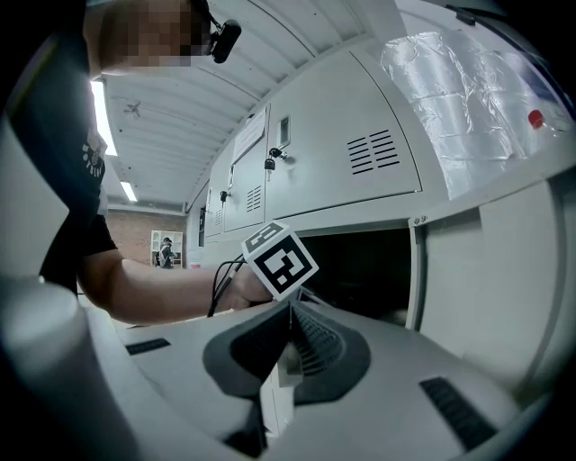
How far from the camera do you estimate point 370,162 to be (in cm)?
16.3

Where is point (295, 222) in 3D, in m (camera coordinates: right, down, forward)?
(0.012, -0.017, 0.249)

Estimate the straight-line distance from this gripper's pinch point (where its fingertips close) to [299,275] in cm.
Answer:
5.0

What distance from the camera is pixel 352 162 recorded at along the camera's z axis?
182 mm

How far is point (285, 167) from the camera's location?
10.96 inches

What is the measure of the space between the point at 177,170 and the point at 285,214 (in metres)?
3.137

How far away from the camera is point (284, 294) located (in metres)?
0.147

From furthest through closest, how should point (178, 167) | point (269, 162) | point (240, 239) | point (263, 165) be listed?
point (178, 167) → point (240, 239) → point (263, 165) → point (269, 162)

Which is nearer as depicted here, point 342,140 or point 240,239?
point 342,140

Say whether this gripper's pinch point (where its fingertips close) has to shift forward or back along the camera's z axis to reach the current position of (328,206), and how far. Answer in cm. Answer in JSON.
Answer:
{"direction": "forward", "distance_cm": 10.1}

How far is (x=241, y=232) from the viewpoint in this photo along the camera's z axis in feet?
1.266

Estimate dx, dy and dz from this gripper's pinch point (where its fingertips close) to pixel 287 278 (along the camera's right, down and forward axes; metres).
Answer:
(0.005, 0.000, 0.043)

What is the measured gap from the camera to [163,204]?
129.37 inches

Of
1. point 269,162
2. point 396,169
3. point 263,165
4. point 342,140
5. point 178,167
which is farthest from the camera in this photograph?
point 178,167

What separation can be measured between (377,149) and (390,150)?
18mm

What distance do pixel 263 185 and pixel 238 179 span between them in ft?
0.554

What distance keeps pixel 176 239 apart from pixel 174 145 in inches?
119.30

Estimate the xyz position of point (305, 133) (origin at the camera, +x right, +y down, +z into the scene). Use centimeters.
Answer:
(3.4, -20.4, 24.6)

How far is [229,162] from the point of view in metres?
0.521

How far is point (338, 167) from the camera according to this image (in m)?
0.196

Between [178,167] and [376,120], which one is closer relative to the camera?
[376,120]

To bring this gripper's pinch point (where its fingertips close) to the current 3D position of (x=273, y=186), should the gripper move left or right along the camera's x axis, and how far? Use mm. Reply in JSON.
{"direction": "left", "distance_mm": 30}

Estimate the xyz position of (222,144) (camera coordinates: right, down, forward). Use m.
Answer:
(-1.026, -1.351, 1.775)

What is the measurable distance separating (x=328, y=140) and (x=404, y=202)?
16.3 cm

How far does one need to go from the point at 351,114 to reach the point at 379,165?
11.5 centimetres

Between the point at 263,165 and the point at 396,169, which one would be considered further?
the point at 263,165

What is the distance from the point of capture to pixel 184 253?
360.8cm
